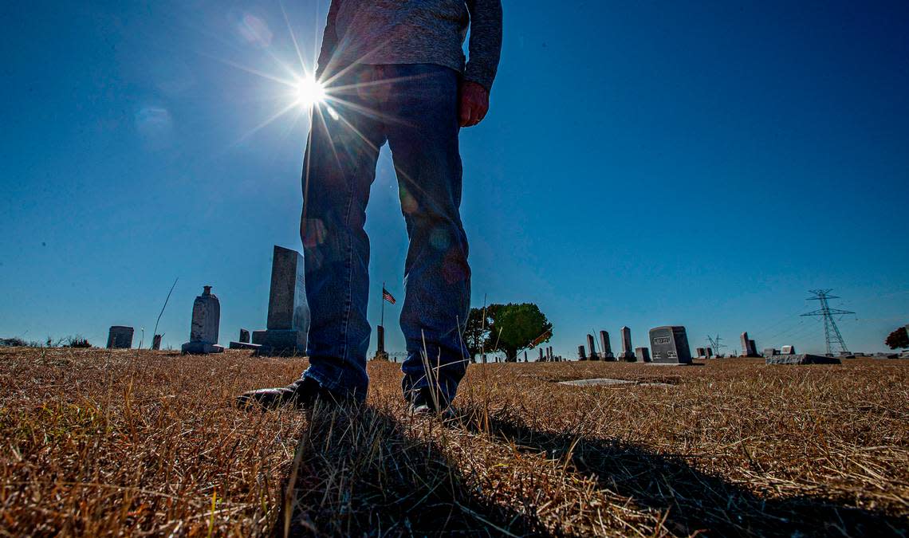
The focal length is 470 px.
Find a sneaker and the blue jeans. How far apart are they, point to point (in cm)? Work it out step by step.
Sneaker: at (286, 395), depth ≈ 117.9 cm
Blue jeans: at (423, 208), depth ≈ 129.0 cm
Gap across the image ≈ 58.6 cm
Depth gap = 129.0 - 117.9 = 11.1 cm
Straight-line distance = sqrt(gap across the image^2 + depth gap^2) = sqrt(58.6^2 + 11.1^2) = 59.6 cm
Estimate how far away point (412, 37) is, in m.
1.39
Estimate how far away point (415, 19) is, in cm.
140.1
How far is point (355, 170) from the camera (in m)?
1.38
